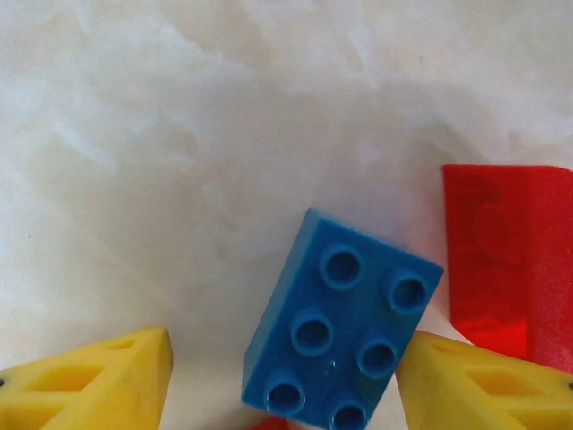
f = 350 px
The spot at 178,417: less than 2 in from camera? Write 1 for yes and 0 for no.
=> 0
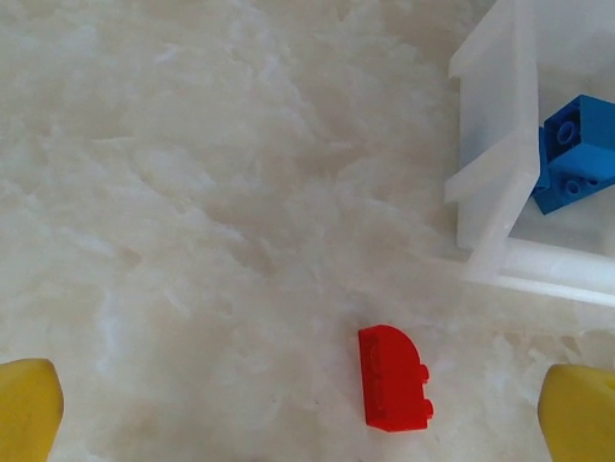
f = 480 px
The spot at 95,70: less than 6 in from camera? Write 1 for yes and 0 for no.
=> 0
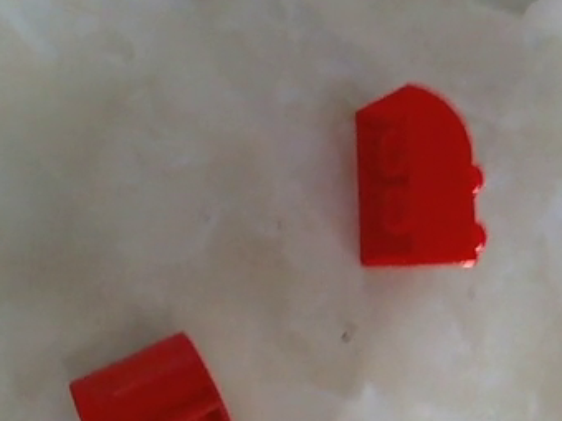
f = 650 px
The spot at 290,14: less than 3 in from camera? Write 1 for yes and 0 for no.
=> 0
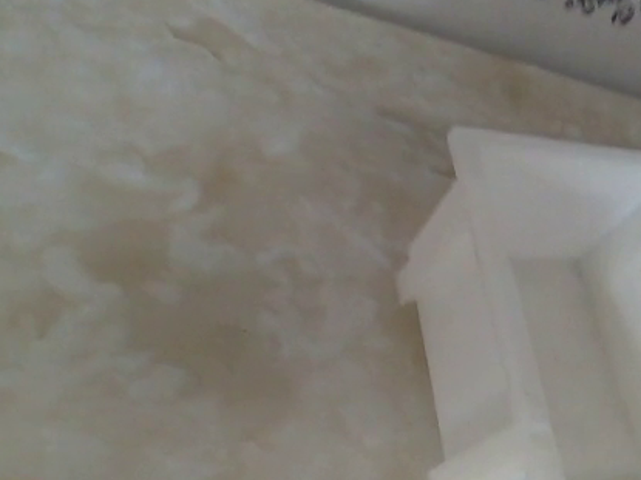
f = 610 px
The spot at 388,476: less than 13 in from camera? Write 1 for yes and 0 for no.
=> 1
